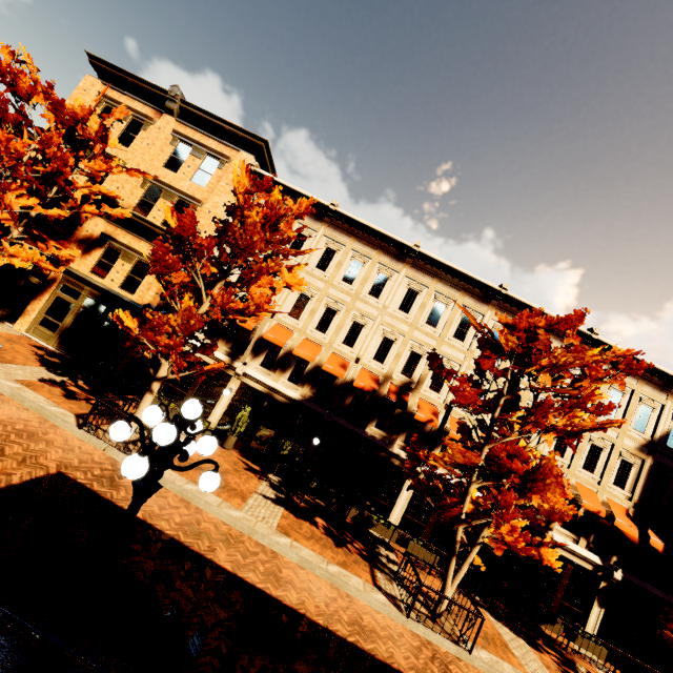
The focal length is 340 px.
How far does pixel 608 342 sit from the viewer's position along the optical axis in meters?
17.0

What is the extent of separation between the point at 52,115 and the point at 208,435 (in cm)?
1748

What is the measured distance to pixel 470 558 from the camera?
10.8 meters

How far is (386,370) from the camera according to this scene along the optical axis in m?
17.4

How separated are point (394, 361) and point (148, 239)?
14627mm

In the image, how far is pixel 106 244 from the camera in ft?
59.0

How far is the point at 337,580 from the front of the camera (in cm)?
959

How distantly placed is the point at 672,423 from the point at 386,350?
14907 mm

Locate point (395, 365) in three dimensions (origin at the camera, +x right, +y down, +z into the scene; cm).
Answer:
(305, 148, 1725)

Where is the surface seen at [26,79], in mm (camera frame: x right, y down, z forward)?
(-11842, -9831, 12867)

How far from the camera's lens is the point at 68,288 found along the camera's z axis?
17469mm

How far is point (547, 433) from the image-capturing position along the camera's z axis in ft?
36.6

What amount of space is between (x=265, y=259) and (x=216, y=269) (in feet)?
8.96

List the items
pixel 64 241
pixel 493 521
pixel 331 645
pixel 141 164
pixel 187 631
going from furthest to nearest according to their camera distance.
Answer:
pixel 141 164 > pixel 64 241 > pixel 493 521 > pixel 331 645 > pixel 187 631

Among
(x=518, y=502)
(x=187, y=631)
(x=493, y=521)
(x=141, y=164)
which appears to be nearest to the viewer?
(x=187, y=631)

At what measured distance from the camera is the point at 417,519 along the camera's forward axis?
16.2 m

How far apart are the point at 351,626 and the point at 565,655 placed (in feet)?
36.3

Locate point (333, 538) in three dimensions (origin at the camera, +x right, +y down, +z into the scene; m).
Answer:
(-0.10, 7.43, 12.34)

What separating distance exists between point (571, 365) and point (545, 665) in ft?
33.3

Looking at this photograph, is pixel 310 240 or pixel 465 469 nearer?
pixel 465 469

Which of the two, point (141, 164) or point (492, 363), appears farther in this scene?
point (141, 164)

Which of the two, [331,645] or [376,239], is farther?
[376,239]

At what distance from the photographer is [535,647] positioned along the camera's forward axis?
1234 centimetres
